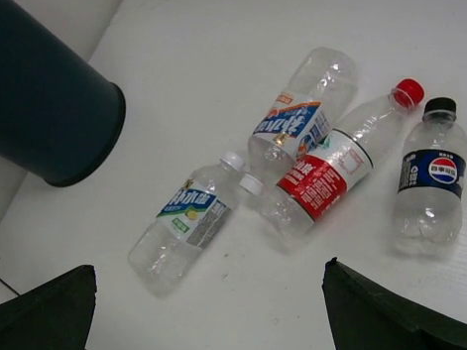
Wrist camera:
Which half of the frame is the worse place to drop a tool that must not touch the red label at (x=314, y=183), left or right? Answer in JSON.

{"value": "right"}

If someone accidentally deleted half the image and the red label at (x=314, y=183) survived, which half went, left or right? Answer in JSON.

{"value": "left"}

